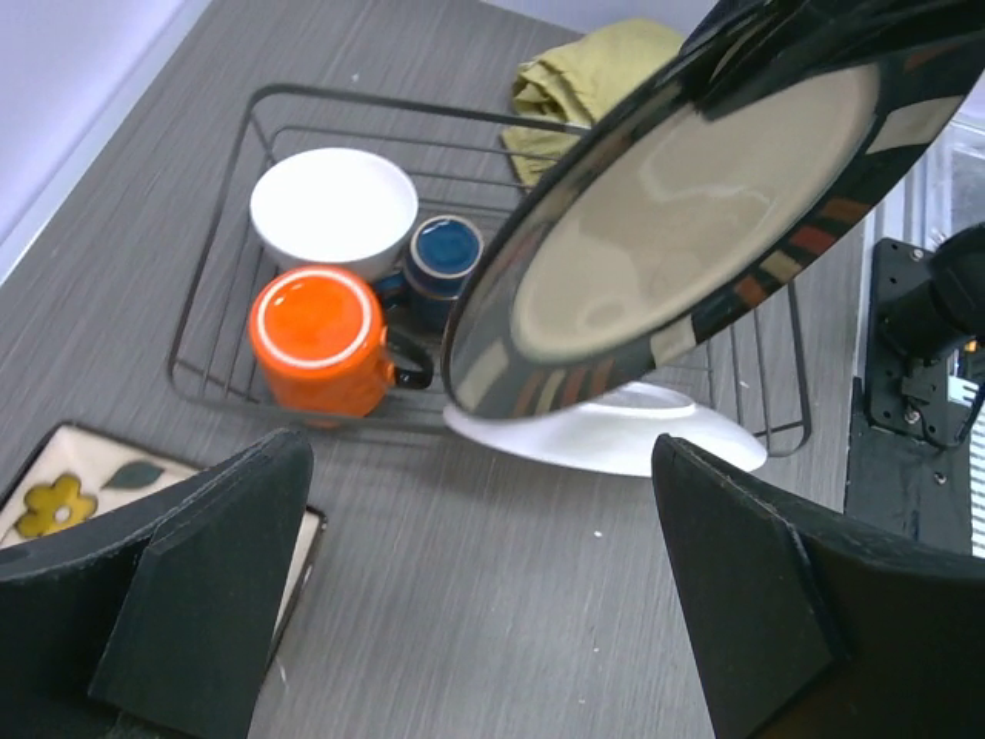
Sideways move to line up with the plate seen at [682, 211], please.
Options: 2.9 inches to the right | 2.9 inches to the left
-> 2.9 inches to the right
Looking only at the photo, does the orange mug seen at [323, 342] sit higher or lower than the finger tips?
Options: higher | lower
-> higher
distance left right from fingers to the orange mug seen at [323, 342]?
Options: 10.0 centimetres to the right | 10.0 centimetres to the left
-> 10.0 centimetres to the left
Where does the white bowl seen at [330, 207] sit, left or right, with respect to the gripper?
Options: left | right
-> left
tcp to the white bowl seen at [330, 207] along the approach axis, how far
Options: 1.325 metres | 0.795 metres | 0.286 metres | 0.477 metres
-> 0.286 metres
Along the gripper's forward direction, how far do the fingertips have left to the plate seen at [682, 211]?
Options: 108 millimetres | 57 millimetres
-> 108 millimetres
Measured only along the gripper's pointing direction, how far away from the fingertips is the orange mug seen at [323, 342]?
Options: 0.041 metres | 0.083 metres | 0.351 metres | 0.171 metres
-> 0.171 metres
